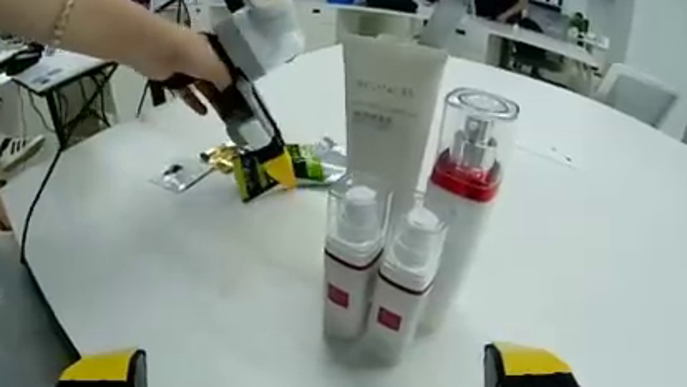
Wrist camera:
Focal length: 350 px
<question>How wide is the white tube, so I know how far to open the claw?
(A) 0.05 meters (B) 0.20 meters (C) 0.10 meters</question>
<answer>A</answer>
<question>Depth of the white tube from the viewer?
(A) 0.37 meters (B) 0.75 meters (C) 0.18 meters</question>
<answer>C</answer>
